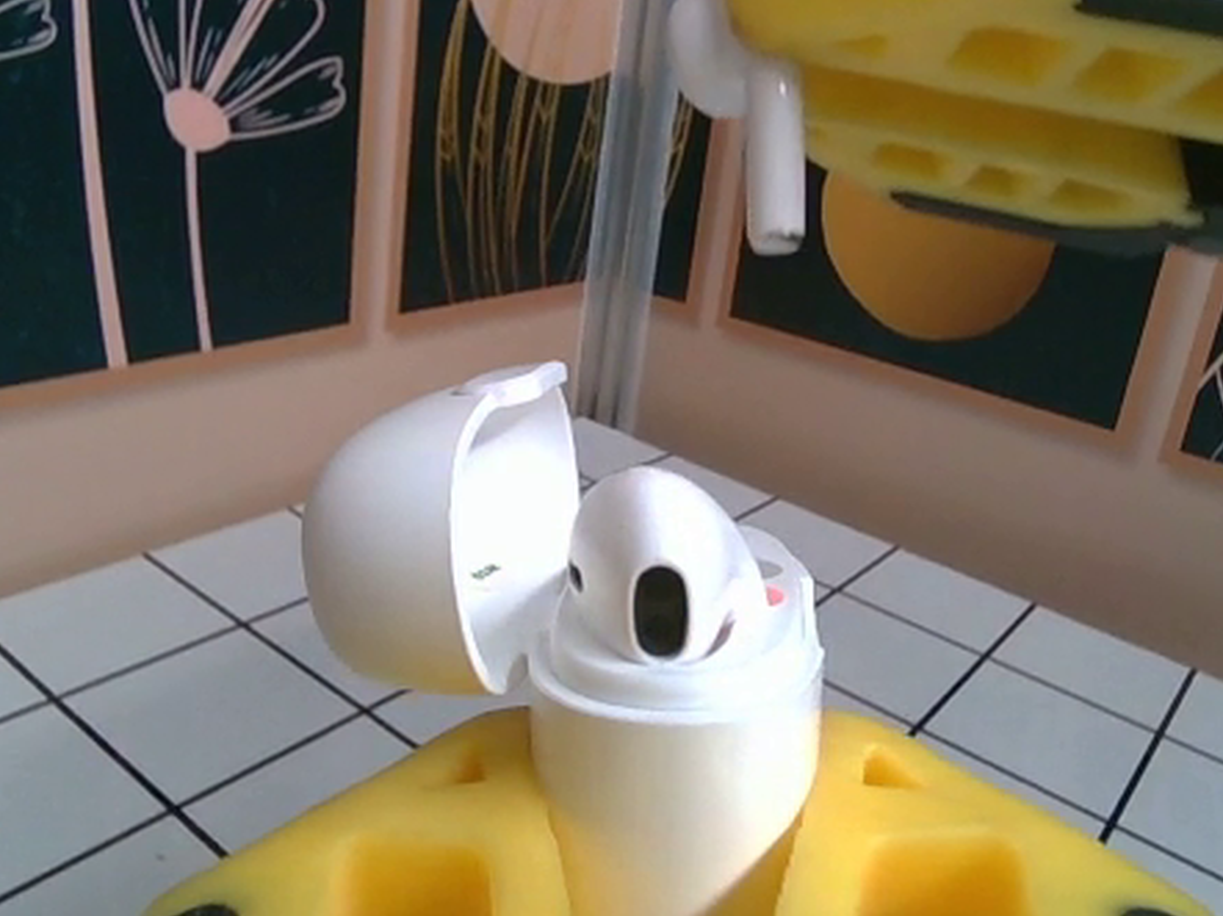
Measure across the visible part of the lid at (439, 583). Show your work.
True span ≈ 2.1 cm
Opposite edges: (439, 394), (439, 690)
Apparent span = 690 - 394 = 296 px
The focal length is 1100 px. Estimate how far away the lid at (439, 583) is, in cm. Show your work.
Depth = focal length × true span / apparent span = 1100 × 2.1 / 296 = 7.8 cm
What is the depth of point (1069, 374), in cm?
74.5
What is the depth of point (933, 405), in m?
0.807
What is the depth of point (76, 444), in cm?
59.5
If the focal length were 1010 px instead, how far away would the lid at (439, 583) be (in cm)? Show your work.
Depth = focal length × true span / apparent span = 1010 × 2.1 / 296 = 7.2 cm
